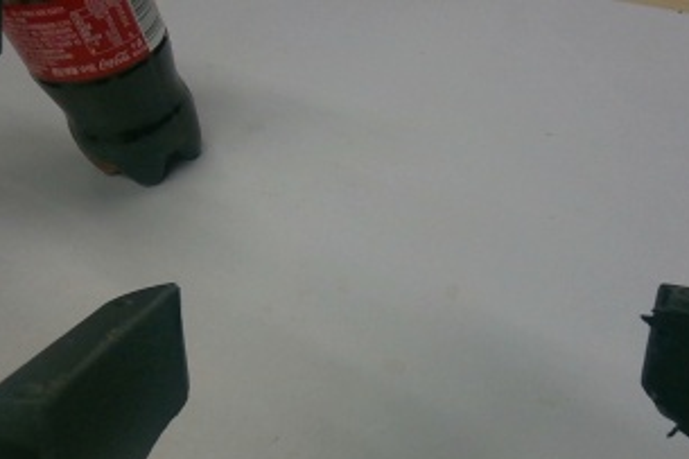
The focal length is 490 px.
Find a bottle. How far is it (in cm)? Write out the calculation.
Position in the image: (93, 46)
Edge pixels: (62, 105), (166, 36)
Size in pixels = sqrt((166 - 62)^2 + (105 - 36)^2) = 125 px
Actual size ≈ 5.4 cm
Depth = focal length * actual size / size in pixels = 490 * 5.4 / 125 = 21.2 cm
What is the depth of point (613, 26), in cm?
31.8
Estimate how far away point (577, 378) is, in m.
0.18
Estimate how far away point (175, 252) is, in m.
0.23
